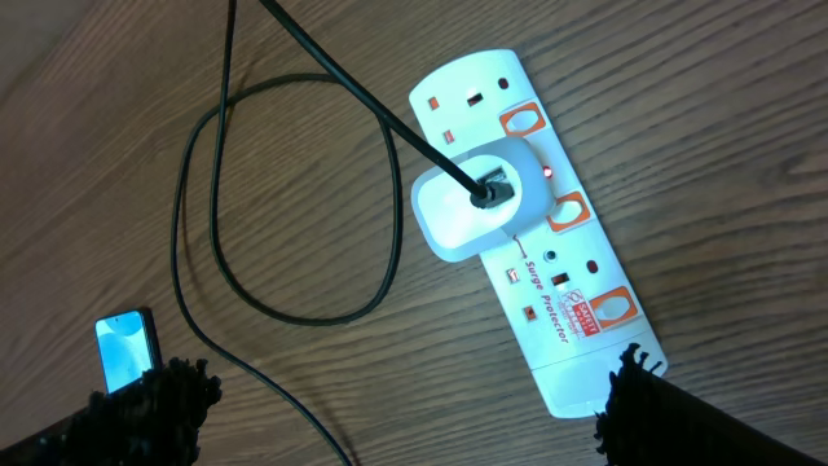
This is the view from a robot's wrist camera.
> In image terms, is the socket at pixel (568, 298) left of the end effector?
No
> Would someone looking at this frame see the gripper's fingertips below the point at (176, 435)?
No
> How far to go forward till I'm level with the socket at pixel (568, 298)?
4.5 in
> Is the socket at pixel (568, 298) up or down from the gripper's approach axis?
Down
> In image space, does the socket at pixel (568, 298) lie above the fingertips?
Yes
